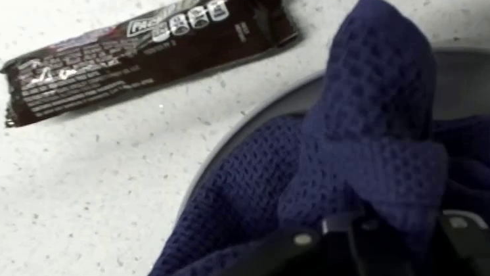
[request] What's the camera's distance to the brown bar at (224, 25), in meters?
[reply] approx. 0.193 meters
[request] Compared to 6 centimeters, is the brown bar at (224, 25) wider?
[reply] nope
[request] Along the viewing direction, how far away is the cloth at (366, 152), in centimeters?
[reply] approx. 12.8 centimeters
